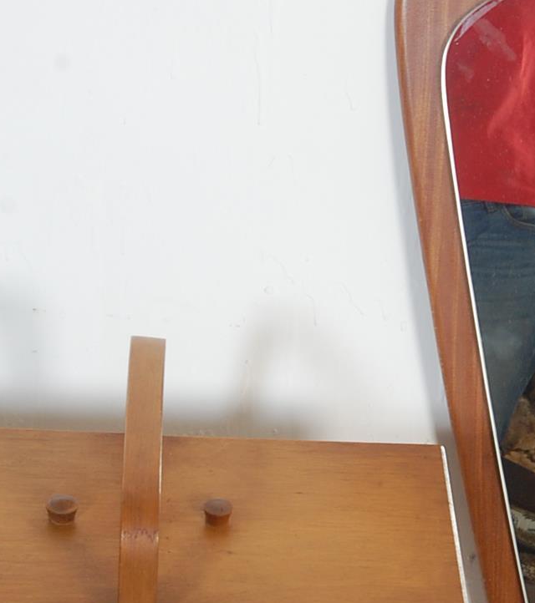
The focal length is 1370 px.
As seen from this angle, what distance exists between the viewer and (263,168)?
153 cm

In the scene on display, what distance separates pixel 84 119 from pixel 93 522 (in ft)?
1.47

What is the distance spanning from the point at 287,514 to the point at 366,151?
1.36 ft

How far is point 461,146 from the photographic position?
4.86ft

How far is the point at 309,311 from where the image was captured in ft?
5.21

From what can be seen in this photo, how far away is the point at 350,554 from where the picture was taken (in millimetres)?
1325

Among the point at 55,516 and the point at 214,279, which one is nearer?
the point at 55,516

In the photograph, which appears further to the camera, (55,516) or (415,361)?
(415,361)

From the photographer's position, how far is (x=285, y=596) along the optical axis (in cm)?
126

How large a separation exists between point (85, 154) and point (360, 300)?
1.14 feet

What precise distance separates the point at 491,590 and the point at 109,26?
78 cm

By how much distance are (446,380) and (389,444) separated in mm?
120

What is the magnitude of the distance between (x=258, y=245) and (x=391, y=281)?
0.52 ft

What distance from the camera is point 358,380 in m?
1.62

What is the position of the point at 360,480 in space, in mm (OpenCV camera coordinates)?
(98, 189, 1437)

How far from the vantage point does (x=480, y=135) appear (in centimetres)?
148

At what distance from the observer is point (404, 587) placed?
1283 mm

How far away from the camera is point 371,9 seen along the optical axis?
1477 millimetres

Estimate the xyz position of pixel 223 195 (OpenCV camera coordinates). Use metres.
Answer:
(-0.05, -0.12, 1.54)

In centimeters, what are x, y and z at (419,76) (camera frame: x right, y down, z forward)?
(16, -24, 147)

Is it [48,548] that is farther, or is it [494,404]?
[494,404]
